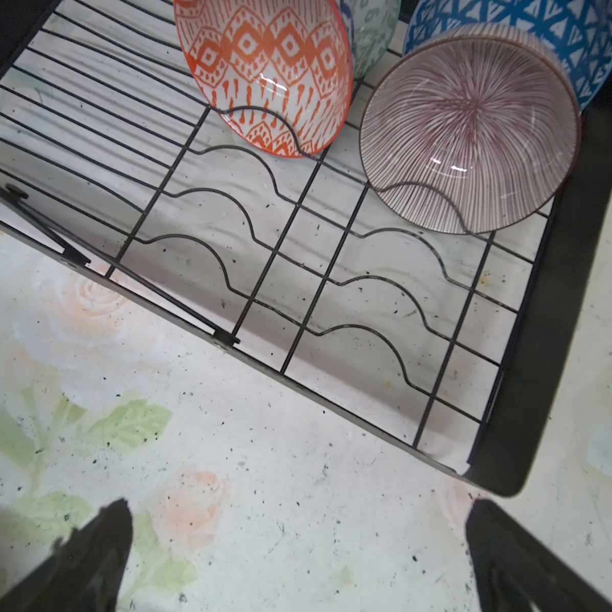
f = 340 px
Which way the blue lattice bowl at (577, 26) moves to reach the orange bowl at (268, 52), left or right in the image: left.
Taking the orange bowl at (268, 52) as reference, the pink-striped bowl at (468, 141) appears on the right side in the photo.
Relative to the dish rack at (36, 107), the orange bowl at (268, 52) is on the right in the image.
the on-screen vertical direction for getting the blue lattice bowl at (577, 26) to the pink-striped bowl at (468, 141) is down
